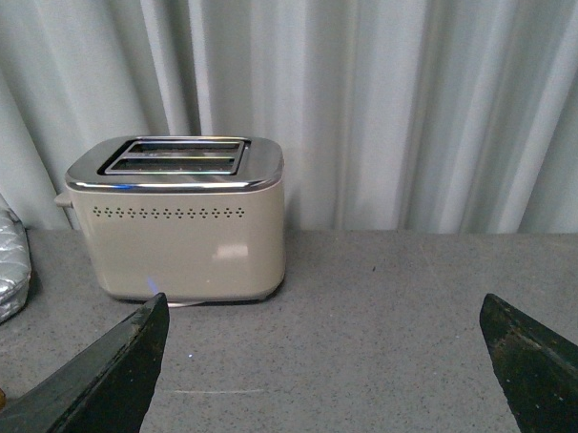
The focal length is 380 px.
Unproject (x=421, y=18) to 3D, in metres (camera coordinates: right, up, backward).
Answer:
(0.170, 0.256, -0.489)

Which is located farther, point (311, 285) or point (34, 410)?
point (311, 285)

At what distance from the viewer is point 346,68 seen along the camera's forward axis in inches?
22.20

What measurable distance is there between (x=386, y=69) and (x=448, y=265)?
12.07 inches

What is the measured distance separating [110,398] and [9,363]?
471 mm

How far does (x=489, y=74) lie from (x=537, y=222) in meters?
0.297

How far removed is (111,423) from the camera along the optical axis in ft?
0.237

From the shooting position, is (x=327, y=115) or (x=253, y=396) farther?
(x=327, y=115)

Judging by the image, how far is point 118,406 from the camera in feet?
0.244

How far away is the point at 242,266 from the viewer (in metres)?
0.461

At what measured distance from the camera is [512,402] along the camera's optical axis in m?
0.087

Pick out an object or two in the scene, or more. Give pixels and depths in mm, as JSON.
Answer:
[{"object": "toaster", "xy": [180, 217], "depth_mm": 422}]

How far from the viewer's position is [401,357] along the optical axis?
431 millimetres

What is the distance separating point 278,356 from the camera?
1.417 ft

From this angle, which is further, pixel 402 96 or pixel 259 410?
pixel 402 96

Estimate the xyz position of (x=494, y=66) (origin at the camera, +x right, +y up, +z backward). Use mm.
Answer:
(286, 209, -528)

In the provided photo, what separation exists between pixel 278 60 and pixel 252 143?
13.9 cm

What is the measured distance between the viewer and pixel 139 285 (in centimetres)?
47.7
